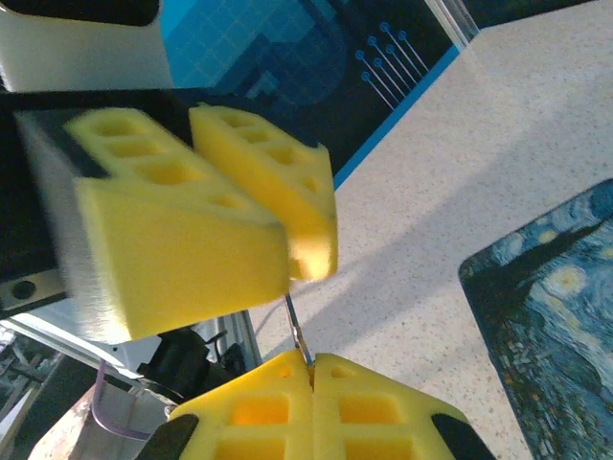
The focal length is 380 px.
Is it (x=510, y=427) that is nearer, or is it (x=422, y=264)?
(x=510, y=427)

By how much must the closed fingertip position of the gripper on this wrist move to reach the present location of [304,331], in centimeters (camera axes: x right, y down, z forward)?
(-0.7, 10.4, 44.2)

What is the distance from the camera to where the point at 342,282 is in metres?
0.543

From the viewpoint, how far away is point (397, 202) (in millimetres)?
569

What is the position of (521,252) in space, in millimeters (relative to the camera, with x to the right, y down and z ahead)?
(155, 13, 270)

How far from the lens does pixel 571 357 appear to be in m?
0.205

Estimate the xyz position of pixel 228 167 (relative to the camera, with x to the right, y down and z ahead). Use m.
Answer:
(-0.021, -0.018, 0.100)

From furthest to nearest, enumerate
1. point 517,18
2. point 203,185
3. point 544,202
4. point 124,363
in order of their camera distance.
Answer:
point 517,18 > point 124,363 > point 544,202 > point 203,185

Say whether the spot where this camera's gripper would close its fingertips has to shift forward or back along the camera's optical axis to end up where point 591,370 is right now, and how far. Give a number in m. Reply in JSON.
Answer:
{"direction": "forward", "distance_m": 0.102}

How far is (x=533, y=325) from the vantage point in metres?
0.231

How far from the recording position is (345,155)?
831mm

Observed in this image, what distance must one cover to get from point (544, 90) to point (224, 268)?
1.832ft

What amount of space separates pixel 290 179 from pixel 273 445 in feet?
0.175

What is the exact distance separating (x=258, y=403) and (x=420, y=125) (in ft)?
2.218

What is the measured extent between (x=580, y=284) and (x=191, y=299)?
244 millimetres

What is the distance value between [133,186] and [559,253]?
269 mm

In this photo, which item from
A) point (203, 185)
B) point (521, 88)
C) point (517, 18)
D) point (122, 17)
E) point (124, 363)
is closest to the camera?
point (203, 185)

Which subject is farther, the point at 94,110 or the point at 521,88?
the point at 521,88

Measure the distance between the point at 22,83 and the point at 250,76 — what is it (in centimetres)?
67.3

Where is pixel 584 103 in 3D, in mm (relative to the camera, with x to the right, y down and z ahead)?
(312, -147, 418)

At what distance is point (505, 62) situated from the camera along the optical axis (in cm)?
59.4

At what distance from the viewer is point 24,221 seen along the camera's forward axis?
103 millimetres

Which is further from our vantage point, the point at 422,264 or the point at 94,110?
the point at 422,264

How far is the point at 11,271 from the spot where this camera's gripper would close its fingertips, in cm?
8.9

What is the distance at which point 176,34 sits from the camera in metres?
0.666

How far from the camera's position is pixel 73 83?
11.1cm

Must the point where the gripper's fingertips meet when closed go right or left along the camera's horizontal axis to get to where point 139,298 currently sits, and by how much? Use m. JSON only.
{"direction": "left", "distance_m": 0.033}
